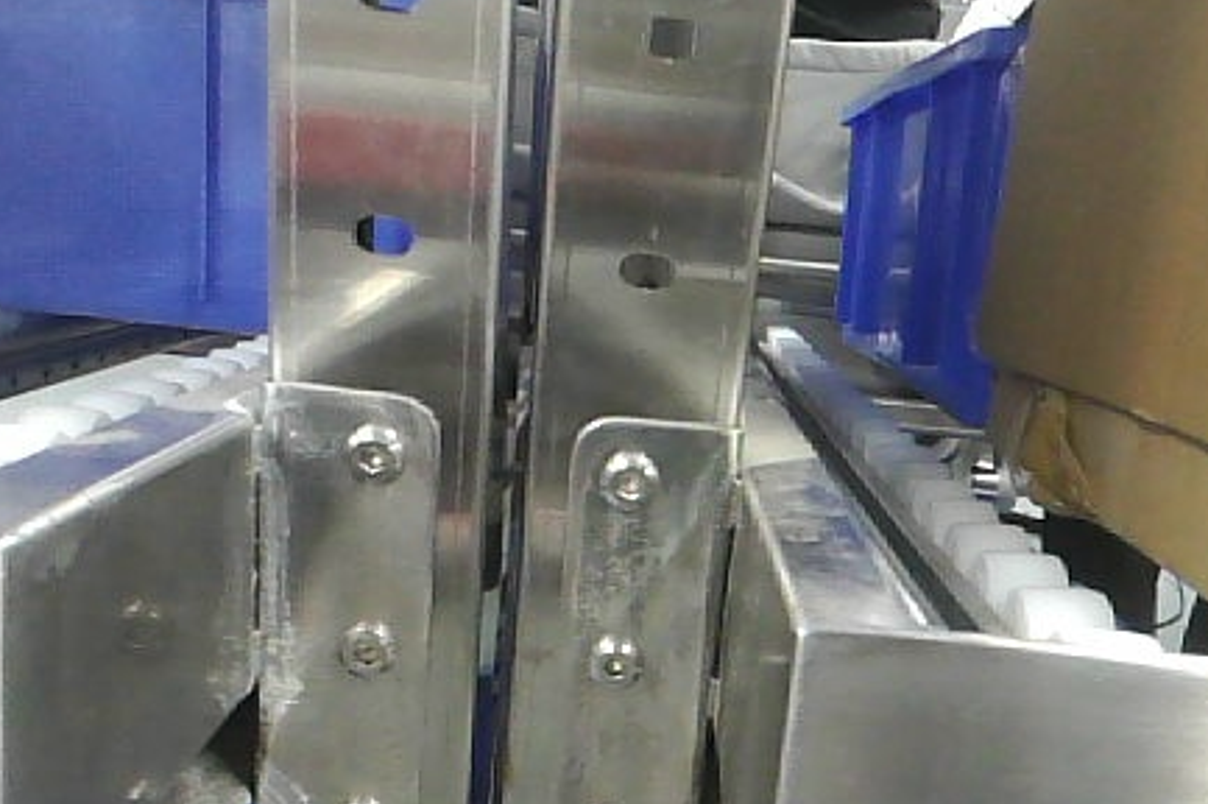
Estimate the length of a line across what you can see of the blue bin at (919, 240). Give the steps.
Actual size ~ 17.3 cm
Endpoints: (907, 381), (937, 53)
Apparent size = sqrt((937 - 907)**2 + (381 - 53)**2) = 329 px
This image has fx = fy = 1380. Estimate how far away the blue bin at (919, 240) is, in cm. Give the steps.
Depth = focal length * actual size / apparent size = 1380 * 17.3 / 329 = 72.6 cm
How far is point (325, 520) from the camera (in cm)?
32.2
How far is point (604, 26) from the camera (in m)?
0.291
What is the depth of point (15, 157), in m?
0.695
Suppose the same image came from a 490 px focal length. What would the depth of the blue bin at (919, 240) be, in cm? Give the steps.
Depth = focal length * actual size / apparent size = 490 * 17.3 / 329 = 25.8 cm
